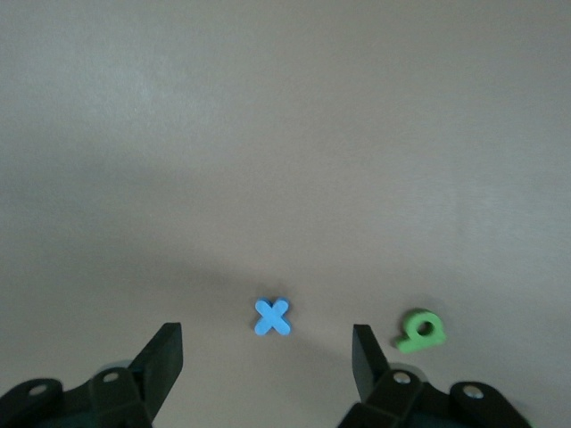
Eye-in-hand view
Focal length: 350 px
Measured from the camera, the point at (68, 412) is 100 mm away.
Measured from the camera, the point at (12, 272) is 240 mm away.
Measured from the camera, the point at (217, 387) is 245 mm away.
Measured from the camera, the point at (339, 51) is 227 mm away.
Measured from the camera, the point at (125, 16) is 227 mm away.
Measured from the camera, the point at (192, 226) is 237 mm away.
